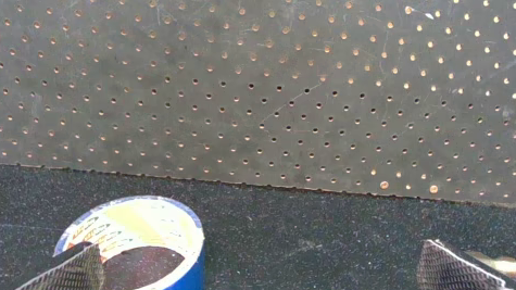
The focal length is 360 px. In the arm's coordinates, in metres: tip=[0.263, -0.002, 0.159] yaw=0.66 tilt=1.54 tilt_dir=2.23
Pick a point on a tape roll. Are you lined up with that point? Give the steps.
Tape roll: at (145, 227)
Spot straight below the gripper: below the picture
Offset right in the picture ~ -0.085 m
Offset up in the picture ~ 0.135 m
Picture right, in the arm's axes = (cos(yaw), sin(yaw)) = (cos(0.66), sin(0.66)) = (0.790, 0.613)
Picture up, in the arm's axes = (-sin(yaw), cos(yaw)) = (-0.613, 0.790)
Move = offset right * picture right + offset up * picture up = -0.085 * (0.790, 0.613) + 0.135 * (-0.613, 0.790) = (-0.150, 0.055) m
Target = tip + move = (0.263, -0.002) + (-0.150, 0.055) = (0.113, 0.053) m
Distance to move = sqrt((-0.150)**2 + 0.055**2) = 0.160 m
Lined up (within 0.02 m)? 0.160 >= 0.02, so no
